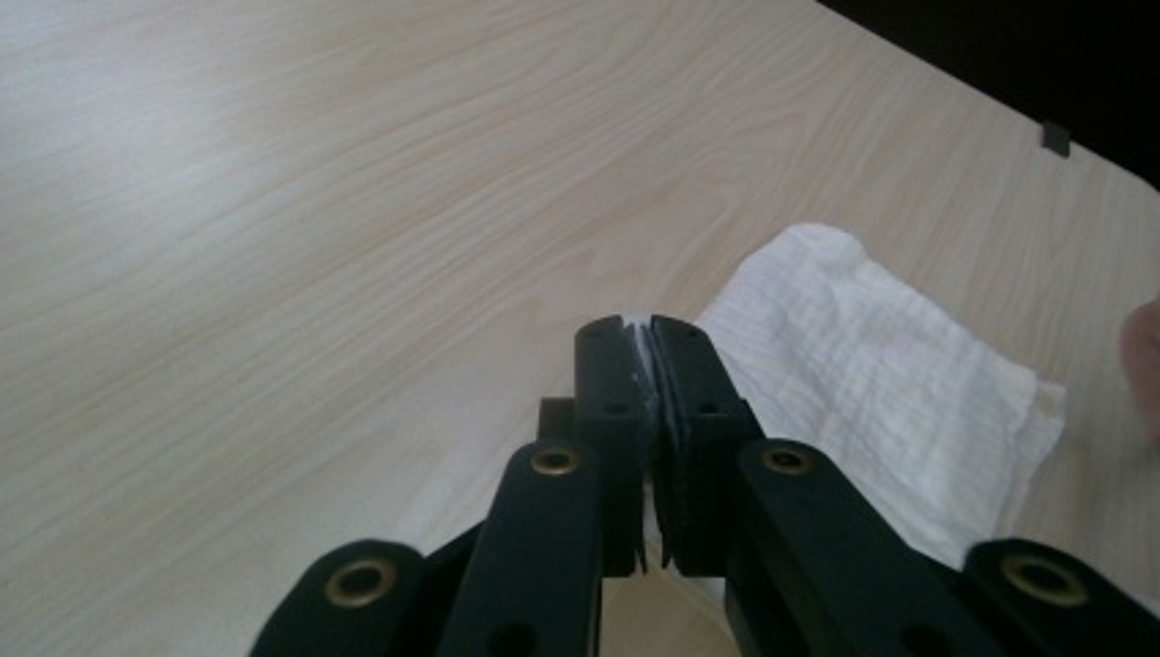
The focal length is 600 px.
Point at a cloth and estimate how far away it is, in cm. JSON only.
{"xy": [868, 379], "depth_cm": 24.7}
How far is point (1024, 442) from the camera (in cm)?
25.3
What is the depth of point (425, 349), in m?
0.214
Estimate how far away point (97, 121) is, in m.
0.240
